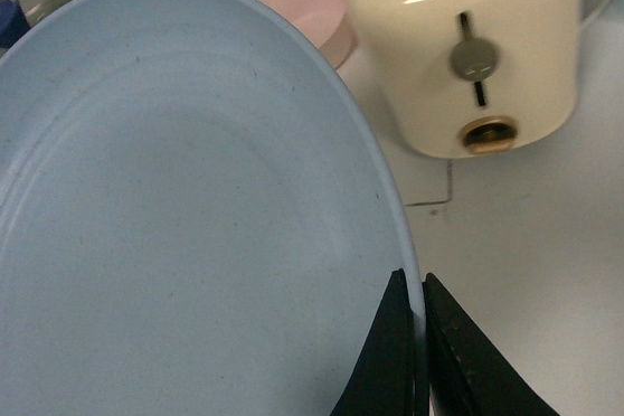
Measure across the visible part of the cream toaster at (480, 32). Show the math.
True span ≈ 12.7 cm
Endpoints: (357, 32), (578, 32)
Span in the image = 578 - 357 = 221 px
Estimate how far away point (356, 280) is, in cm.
11.4
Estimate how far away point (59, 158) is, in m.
0.174
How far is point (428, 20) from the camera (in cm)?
22.0
